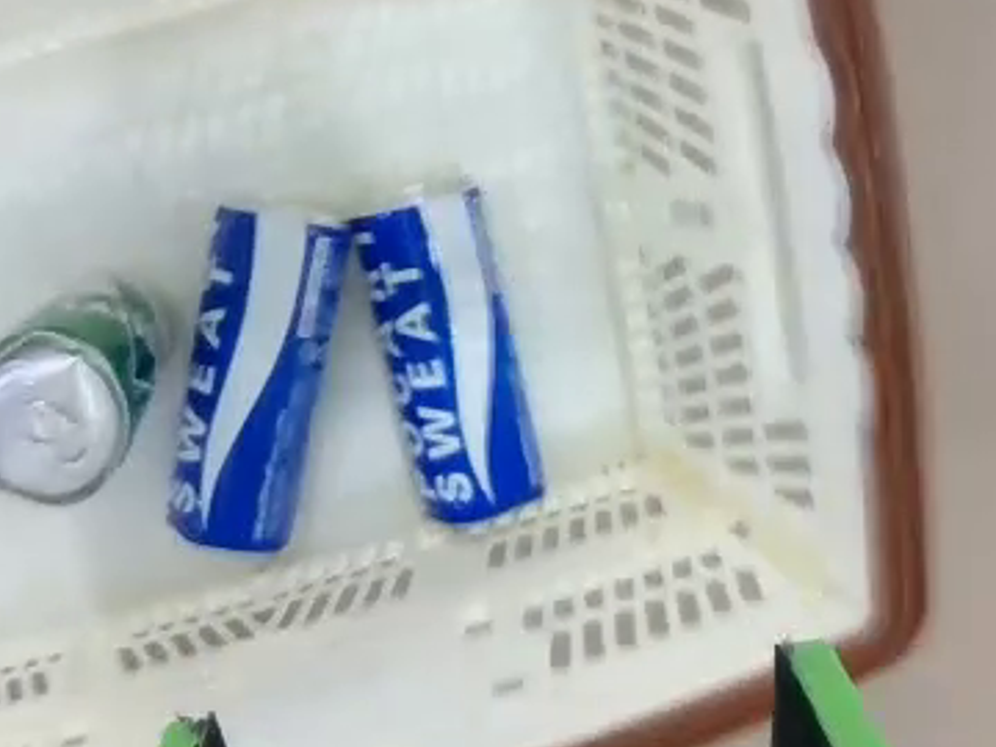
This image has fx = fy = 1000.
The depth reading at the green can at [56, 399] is 10.6 in.
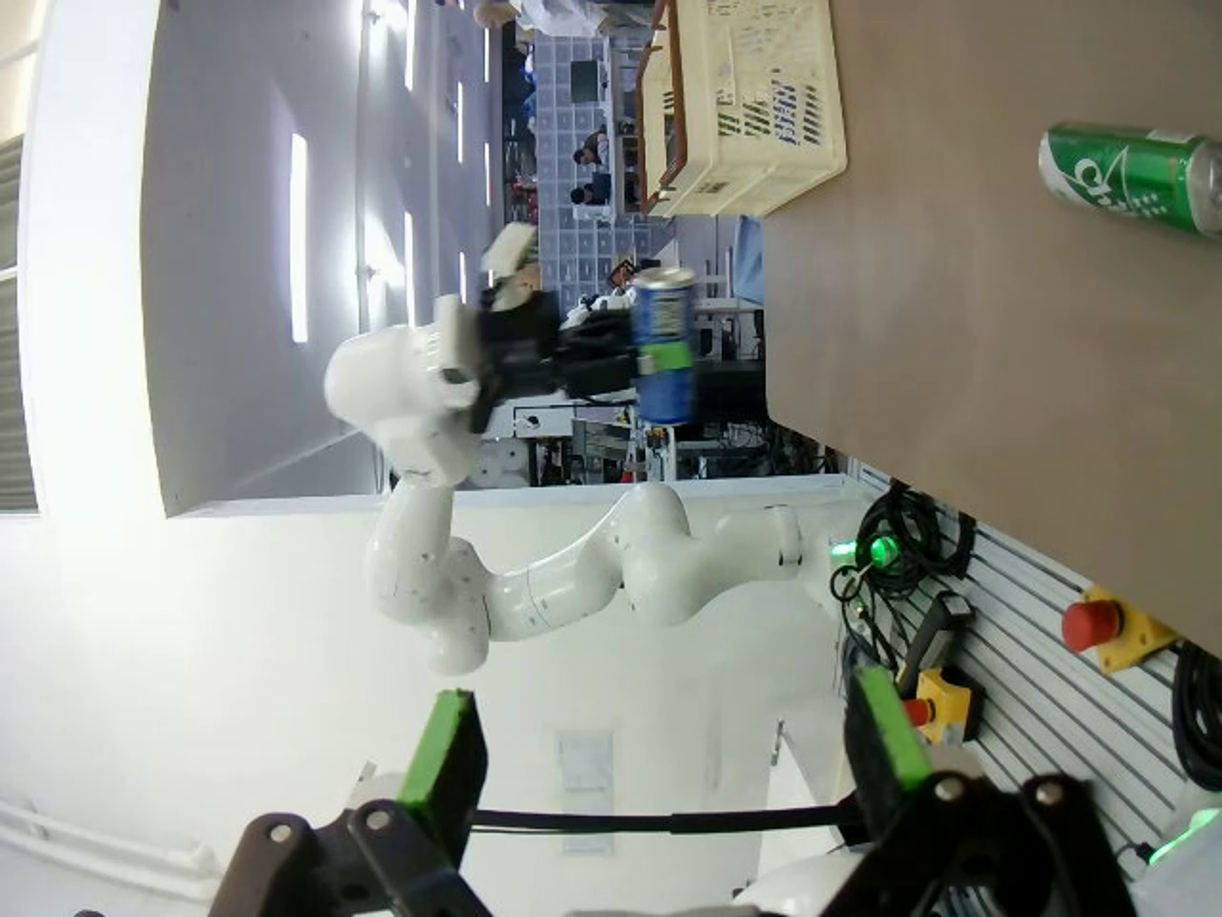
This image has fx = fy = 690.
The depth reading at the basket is 28.1 in.
